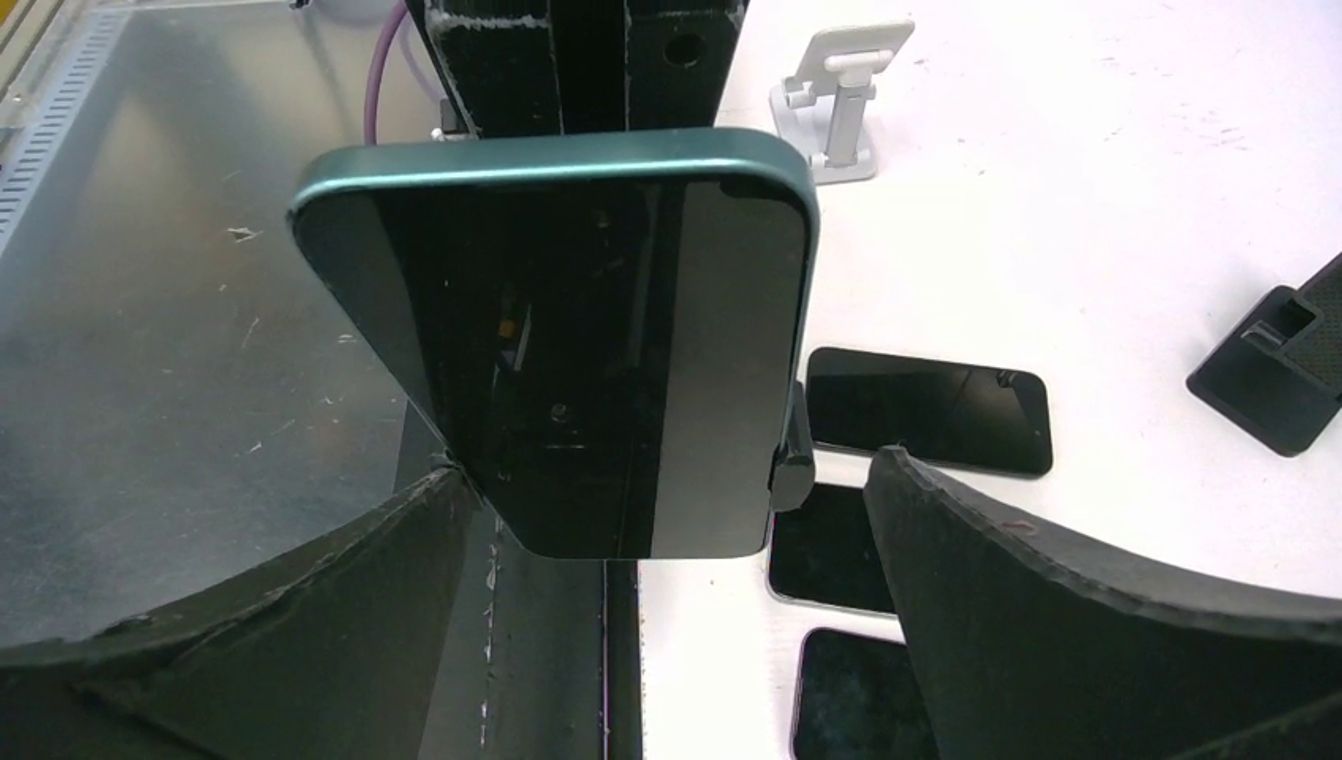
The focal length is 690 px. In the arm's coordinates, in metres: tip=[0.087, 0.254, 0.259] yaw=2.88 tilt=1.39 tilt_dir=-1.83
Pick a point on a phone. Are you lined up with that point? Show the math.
Phone: pixel (570, 341)
Spot straight below the gripper: (668, 494)
Offset right in the picture ≈ -0.016 m
Offset up in the picture ≈ 0.010 m
Picture right, in the arm's axes = (cos(yaw), sin(yaw)) = (cos(2.88), sin(2.88)) = (-0.966, 0.259)
Picture up, in the arm's axes = (-sin(yaw), cos(yaw)) = (-0.259, -0.966)
Move = offset right · picture right + offset up · picture up = -0.016 · (-0.966, 0.259) + 0.010 · (-0.259, -0.966) = (0.013, -0.014) m
Goal = tip + move = (0.087, 0.254) + (0.013, -0.014) = (0.100, 0.240) m
Distance to move = √(0.013² + (-0.014)²) = 0.019 m
Lined up (within 0.02 m)? 0.019 < 0.02, so yes
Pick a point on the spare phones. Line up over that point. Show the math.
Spare phones: pixel (926, 409)
Spot straight below the gripper: (668, 494)
Offset right in the picture ≈ 0.153 m
Offset up in the picture ≈ 0.137 m
Picture right, in the arm's axes = (cos(yaw), sin(yaw)) = (cos(2.88), sin(2.88)) = (-0.966, 0.259)
Picture up, in the arm's axes = (-sin(yaw), cos(yaw)) = (-0.259, -0.966)
Move = offset right · picture right + offset up · picture up = 0.153 · (-0.966, 0.259) + 0.137 · (-0.259, -0.966) = (-0.183, -0.093) m
Goal = tip + move = (0.087, 0.254) + (-0.183, -0.093) = (-0.096, 0.161) m
Distance to move = √((-0.183)² + (-0.093)²) = 0.205 m
Lined up before the move (within 0.02 m)? 0.205 ≥ 0.02, so no
